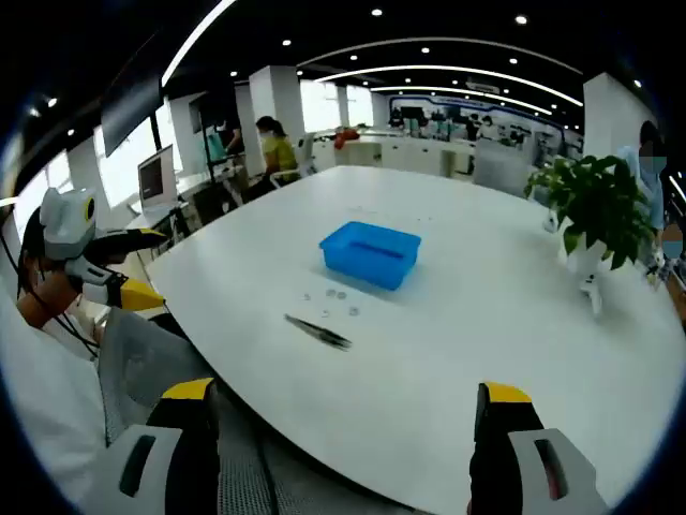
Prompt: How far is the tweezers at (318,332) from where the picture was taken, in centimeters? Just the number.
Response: 33.0

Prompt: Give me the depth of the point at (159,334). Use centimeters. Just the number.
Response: 26.3

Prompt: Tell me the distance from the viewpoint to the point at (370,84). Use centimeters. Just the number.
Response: 480.4

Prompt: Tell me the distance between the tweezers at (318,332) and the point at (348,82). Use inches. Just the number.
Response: 275.8

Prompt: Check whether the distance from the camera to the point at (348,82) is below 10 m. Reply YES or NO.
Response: YES.

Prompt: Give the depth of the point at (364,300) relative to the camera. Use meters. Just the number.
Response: 0.374

